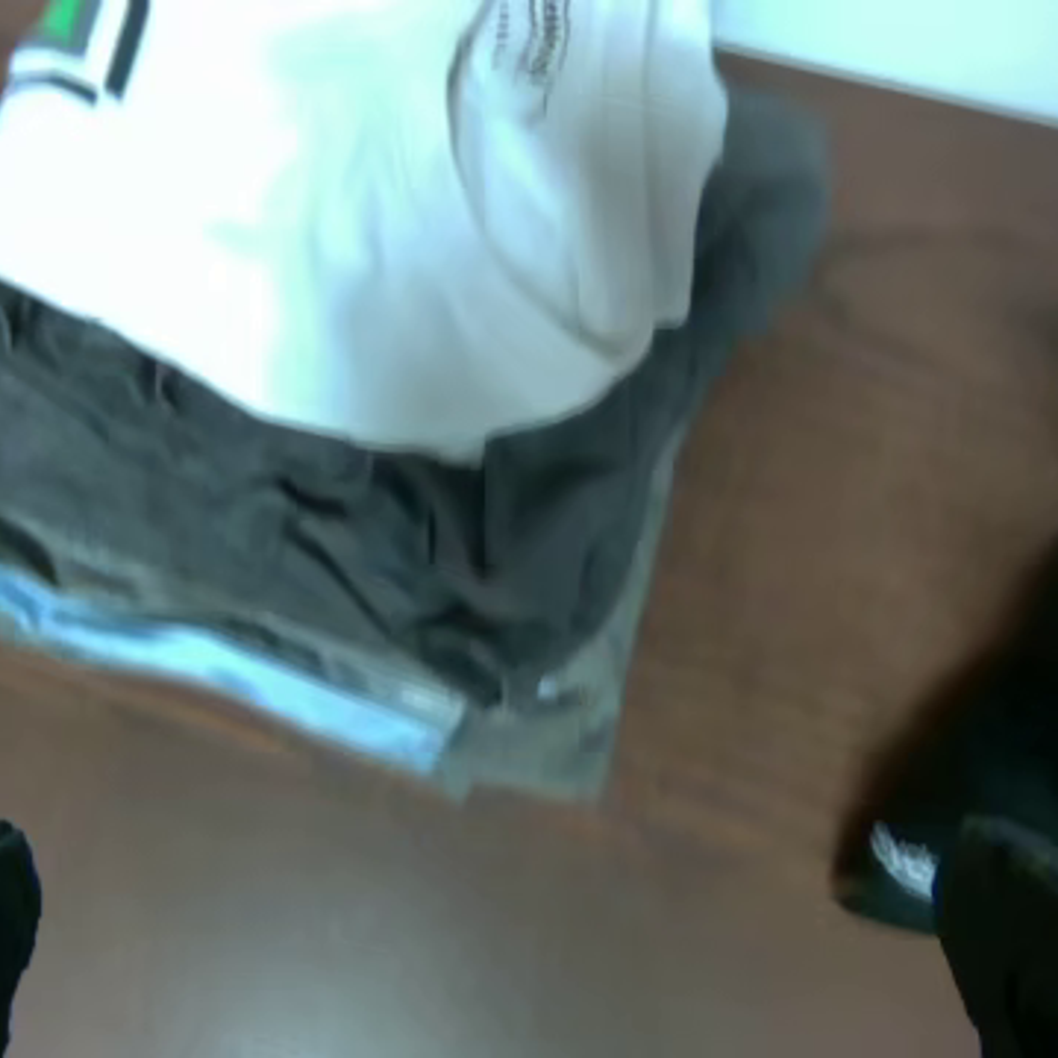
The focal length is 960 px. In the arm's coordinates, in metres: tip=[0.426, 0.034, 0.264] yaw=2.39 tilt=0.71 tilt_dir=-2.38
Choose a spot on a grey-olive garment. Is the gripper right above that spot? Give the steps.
Grey-olive garment: at (448, 562)
Spot straight below the gripper: (448, 798)
Offset right in the image: about -0.003 m
Offset up in the image: about 0.071 m
Image right, in the arm's axes = (cos(yaw), sin(yaw)) = (cos(2.39), sin(2.39)) = (-0.731, 0.683)
Image up, in the arm's axes = (-sin(yaw), cos(yaw)) = (-0.683, -0.731)
Move = offset right * image right + offset up * image up = -0.003 * (-0.731, 0.683) + 0.071 * (-0.683, -0.731) = (-0.046, -0.054) m
New position = tip + move = (0.426, 0.034) + (-0.046, -0.054) = (0.380, -0.020) m
Distance to move = sqrt((-0.046)^2 + (-0.054)^2) = 0.071 m
Lined up (within 0.02 m)? 0.071 >= 0.02, so no
